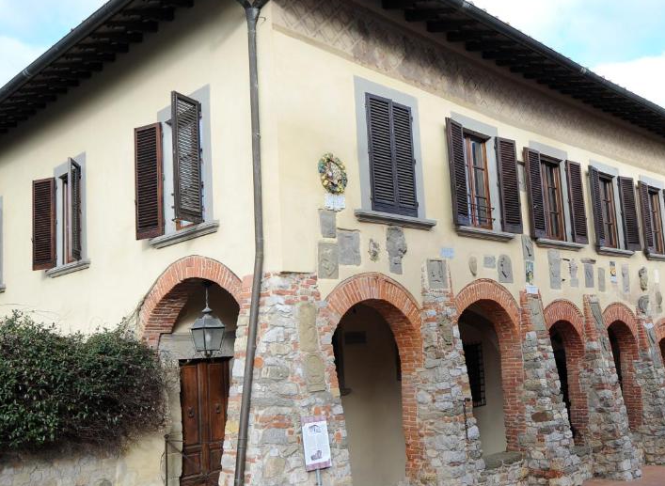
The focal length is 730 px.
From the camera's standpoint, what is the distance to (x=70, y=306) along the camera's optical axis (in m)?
11.6

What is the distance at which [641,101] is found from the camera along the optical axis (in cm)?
1444

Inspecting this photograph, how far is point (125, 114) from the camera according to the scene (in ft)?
35.3

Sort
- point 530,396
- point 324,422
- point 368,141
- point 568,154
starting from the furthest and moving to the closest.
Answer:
point 568,154
point 530,396
point 368,141
point 324,422

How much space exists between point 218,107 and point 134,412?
404cm

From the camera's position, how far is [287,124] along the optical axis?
846 centimetres

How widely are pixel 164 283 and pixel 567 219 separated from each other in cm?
743

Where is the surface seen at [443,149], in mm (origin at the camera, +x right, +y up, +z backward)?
(1641, 1376, -10766)

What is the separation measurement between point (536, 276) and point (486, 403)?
3.78m

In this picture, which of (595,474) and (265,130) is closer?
(265,130)

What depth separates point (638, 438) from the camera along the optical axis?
14139 millimetres

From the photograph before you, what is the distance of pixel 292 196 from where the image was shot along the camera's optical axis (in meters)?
8.32

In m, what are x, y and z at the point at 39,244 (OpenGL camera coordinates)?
(-4.75, -0.03, -12.06)

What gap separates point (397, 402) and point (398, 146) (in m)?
4.82

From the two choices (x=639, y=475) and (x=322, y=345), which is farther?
(x=639, y=475)

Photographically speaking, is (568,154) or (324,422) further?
(568,154)

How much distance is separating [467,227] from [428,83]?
86.7 inches

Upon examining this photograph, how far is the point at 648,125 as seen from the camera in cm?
1627

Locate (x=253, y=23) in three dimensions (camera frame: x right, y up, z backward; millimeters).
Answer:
(-895, 2491, -8355)

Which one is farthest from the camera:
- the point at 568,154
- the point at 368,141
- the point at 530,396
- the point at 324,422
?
the point at 568,154

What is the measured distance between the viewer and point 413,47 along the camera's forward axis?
34.8 feet

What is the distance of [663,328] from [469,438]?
7855 mm

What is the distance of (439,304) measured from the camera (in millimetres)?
9847
